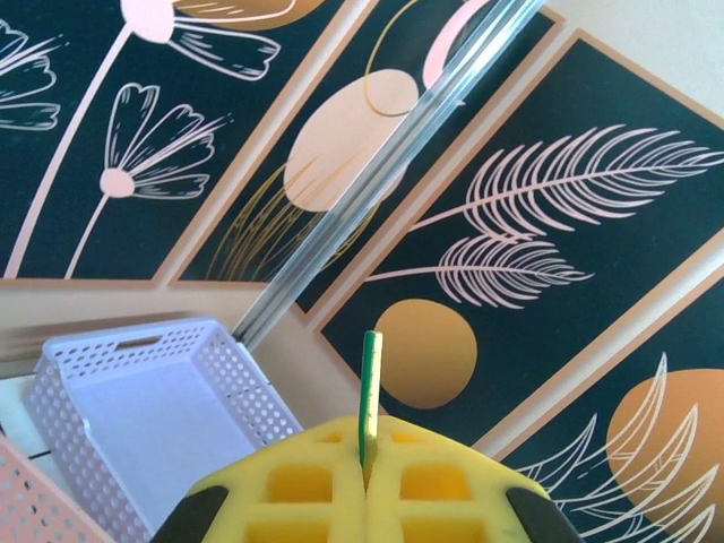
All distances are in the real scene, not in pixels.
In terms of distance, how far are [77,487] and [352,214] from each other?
0.53 meters

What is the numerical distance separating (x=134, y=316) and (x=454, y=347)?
47.3cm

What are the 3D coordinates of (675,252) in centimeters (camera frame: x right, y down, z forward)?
(40.6, -2.7, 56.9)

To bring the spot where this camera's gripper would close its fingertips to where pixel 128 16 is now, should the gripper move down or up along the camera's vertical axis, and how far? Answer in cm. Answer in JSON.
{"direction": "up", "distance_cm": 23.4}

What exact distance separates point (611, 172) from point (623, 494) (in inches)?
17.07

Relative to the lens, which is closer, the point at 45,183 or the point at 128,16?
the point at 128,16

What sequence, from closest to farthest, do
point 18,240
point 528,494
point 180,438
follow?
point 528,494 < point 18,240 < point 180,438

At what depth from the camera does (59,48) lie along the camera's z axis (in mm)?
329

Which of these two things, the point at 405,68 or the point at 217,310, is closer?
the point at 405,68

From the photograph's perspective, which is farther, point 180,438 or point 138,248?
point 180,438

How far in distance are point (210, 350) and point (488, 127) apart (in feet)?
1.77

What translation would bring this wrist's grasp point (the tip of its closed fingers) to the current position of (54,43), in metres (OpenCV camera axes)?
(-0.225, -0.203, 0.232)

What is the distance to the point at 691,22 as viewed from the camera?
0.57m

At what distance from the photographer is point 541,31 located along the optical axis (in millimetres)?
646

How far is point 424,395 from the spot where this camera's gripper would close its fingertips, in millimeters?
657

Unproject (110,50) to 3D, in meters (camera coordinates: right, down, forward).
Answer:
(-0.199, -0.178, 0.352)

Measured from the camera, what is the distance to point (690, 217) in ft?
1.85

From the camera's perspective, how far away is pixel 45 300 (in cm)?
49.4

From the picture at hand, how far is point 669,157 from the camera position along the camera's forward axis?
0.57 meters

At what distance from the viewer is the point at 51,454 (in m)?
0.45

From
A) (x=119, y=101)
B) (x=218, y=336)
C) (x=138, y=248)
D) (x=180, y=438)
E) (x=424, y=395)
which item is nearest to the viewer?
(x=119, y=101)

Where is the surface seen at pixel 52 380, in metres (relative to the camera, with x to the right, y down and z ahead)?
(-0.307, 0.107, 0.442)

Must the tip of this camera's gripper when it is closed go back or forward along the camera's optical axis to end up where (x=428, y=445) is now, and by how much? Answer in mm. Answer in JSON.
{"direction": "back", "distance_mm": 17}

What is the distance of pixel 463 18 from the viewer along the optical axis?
619mm

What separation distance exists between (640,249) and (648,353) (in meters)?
0.14

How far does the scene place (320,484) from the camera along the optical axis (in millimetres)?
73

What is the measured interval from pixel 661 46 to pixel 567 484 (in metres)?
0.60
